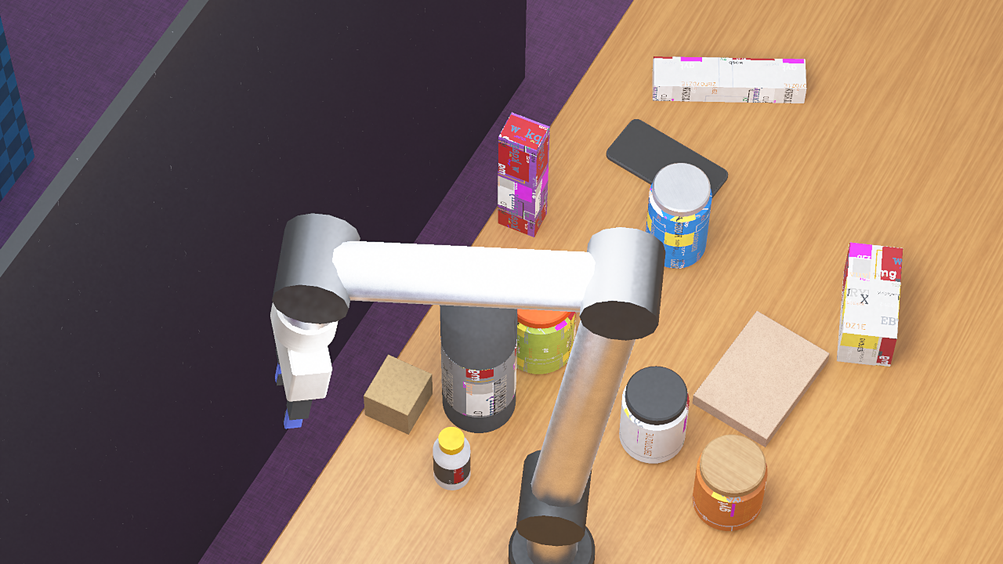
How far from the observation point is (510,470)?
345.7cm

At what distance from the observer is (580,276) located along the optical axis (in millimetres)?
2820

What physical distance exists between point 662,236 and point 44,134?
1.49m

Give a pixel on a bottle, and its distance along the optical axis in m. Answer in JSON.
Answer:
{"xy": [451, 459], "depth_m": 3.384}

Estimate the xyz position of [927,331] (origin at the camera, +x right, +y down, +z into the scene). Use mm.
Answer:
(516, 60, 3555)

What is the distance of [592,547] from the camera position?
132.65 inches

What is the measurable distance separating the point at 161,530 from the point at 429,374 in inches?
30.42

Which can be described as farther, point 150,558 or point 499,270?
point 150,558

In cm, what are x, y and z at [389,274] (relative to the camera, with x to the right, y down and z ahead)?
(-10.9, -0.7, 286.2)

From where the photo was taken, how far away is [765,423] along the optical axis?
3465mm

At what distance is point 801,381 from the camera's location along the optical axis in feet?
11.46

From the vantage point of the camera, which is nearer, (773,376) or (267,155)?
(773,376)

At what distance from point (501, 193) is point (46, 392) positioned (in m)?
0.60

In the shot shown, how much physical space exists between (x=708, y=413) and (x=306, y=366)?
2.250ft

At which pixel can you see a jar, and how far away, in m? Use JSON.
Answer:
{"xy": [653, 414], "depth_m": 3.371}

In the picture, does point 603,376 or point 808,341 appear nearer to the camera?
point 603,376

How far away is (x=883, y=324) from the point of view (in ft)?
11.41

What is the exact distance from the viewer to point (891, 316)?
3483mm

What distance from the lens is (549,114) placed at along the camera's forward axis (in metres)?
4.71
